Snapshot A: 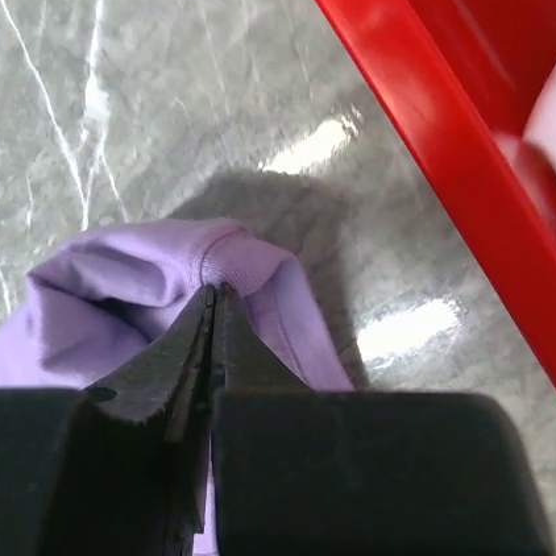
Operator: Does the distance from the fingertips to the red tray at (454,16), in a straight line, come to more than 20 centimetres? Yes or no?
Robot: No.
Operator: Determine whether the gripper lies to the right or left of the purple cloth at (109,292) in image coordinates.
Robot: Right.
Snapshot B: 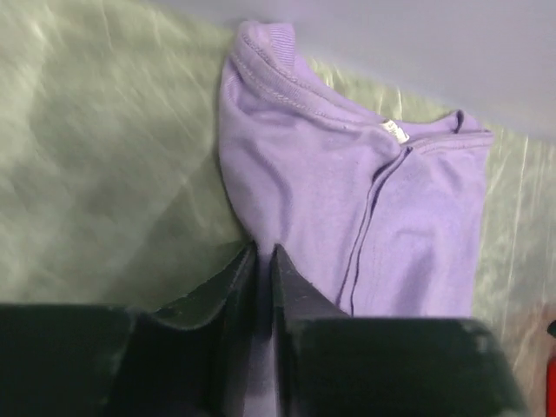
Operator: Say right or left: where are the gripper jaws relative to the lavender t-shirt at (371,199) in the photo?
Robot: Left.
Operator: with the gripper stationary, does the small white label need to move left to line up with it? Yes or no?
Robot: Yes.
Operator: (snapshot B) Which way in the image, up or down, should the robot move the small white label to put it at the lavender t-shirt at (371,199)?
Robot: Down.
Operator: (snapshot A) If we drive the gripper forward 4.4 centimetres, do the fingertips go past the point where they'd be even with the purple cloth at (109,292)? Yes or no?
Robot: Yes.
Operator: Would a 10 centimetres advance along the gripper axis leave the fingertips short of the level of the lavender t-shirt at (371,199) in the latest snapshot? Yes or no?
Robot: No.
